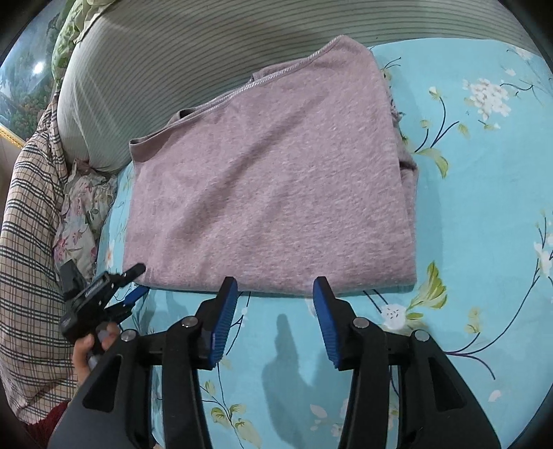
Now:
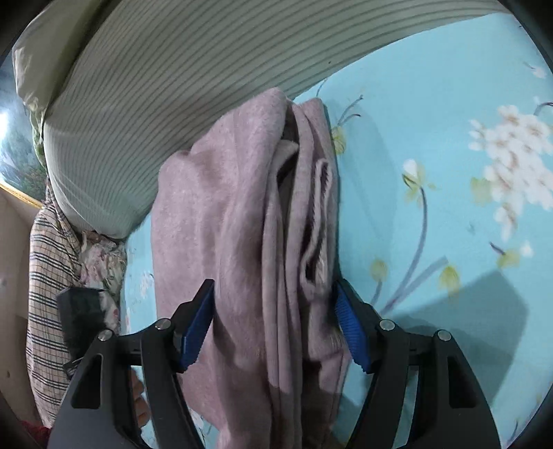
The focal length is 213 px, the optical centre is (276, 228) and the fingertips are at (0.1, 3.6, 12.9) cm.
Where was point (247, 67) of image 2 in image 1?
[326, 21]
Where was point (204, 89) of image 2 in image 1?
[288, 24]
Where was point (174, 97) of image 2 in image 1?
[256, 22]
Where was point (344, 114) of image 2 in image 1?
[388, 64]
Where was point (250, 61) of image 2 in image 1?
[330, 18]
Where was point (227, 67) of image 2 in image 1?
[311, 15]
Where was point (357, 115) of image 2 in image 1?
[398, 65]
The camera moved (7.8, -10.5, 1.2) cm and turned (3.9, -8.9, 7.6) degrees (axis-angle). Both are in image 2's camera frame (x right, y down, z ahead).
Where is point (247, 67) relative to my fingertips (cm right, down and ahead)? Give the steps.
Same point in image 1: (326, 21)
Lens distortion: too large to triangulate
Estimated depth ≈ 17.7 cm
Right of the camera ≈ -3.1 cm
Down from the camera ≈ -17.2 cm
Offset = (right, down, depth) - fingertips = (-3.1, -17.2, 17.7) - (0.1, 3.6, 12.9) = (-3.2, -20.8, 4.8) cm
Between the fingers? no
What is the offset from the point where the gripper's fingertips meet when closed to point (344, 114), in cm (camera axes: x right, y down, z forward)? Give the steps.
Same point in image 1: (388, 64)
Lens distortion: too large to triangulate
Estimated depth ≈ 13.6 cm
Right of the camera ≈ 5.0 cm
Down from the camera ≈ -8.5 cm
Offset = (right, down, depth) - fingertips = (5.0, -8.5, 13.6) - (0.1, 3.6, 12.9) = (4.9, -12.1, 0.7) cm
Between the fingers? no
